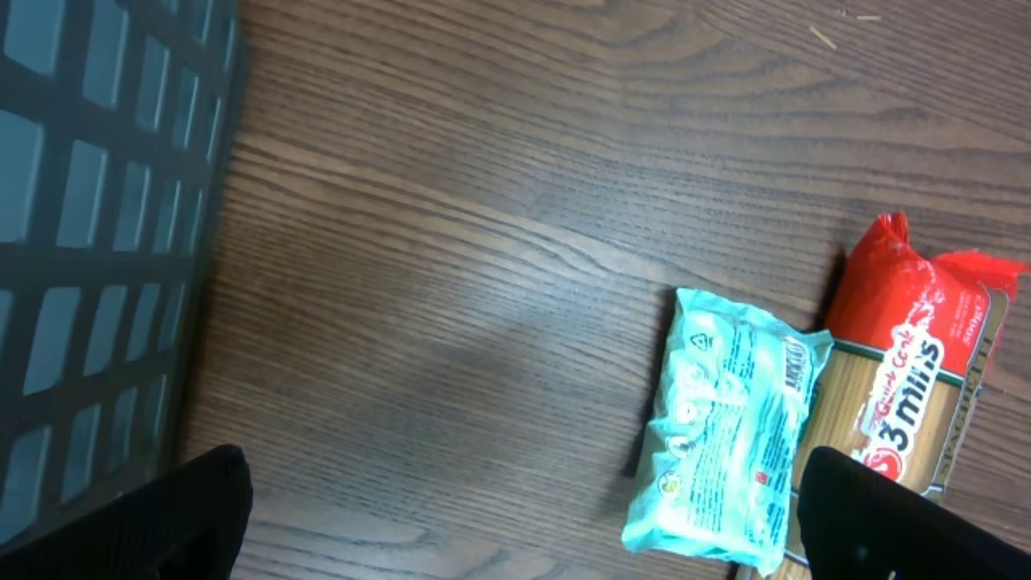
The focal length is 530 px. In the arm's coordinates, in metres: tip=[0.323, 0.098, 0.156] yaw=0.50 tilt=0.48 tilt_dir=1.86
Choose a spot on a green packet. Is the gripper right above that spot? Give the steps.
Green packet: pixel (743, 364)
Spot straight below the gripper: (479, 362)
Gap right in the image ≈ 0.125 m
Gap up in the image ≈ 0.001 m
Image right, in the arm's axes = (cos(yaw), sin(yaw)) = (cos(0.50), sin(0.50)) = (0.878, 0.479)
Image up, in the arm's axes = (-sin(yaw), cos(yaw)) = (-0.479, 0.878)
Move = gap right * image right + gap up * image up = 0.125 * (0.878, 0.479) + 0.001 * (-0.479, 0.878) = (0.109, 0.061) m
Target = tip + move = (0.323, 0.098) + (0.109, 0.061) = (0.432, 0.159) m
Length of the move = sqrt(0.109^2 + 0.061^2) = 0.125 m
Lined up (within 0.02 m)? 0.125 >= 0.02, so no
